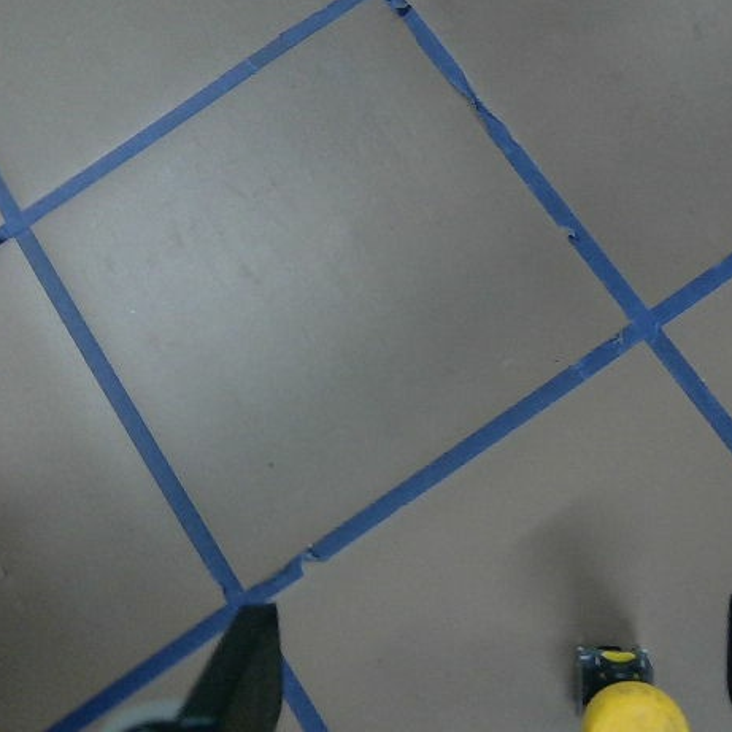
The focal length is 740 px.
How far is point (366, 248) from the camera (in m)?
0.399
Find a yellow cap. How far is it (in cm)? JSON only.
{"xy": [626, 707], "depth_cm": 31.7}
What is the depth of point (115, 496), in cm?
40.9
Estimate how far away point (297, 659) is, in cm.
38.9
